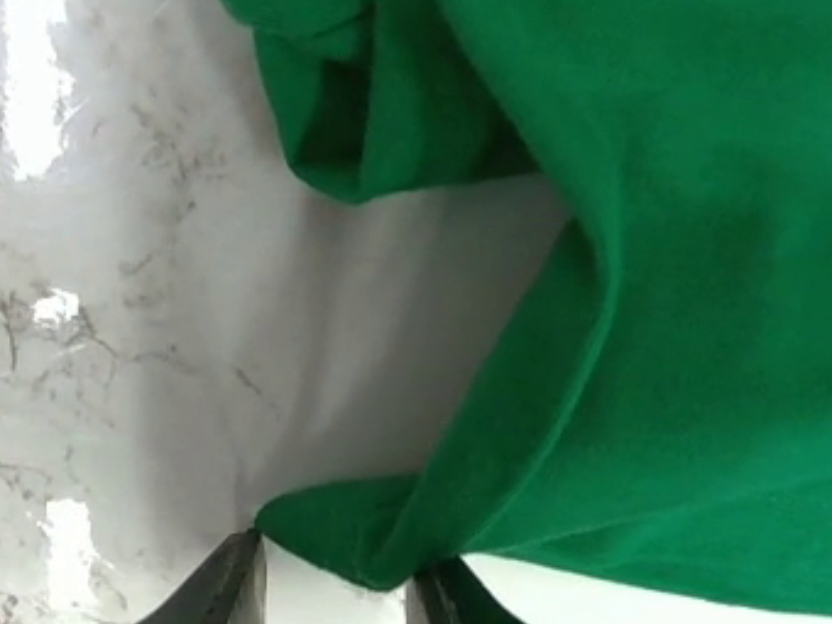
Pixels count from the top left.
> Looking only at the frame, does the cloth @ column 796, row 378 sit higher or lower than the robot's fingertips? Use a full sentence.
The cloth @ column 796, row 378 is higher in the frame.
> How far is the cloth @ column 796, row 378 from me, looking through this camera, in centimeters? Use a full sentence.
In camera coordinates, the cloth has a depth of 12.8 cm.
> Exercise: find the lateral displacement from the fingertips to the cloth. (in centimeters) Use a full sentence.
The off-center distance of the cloth from the gripper centerline is 6.3 cm to the right.
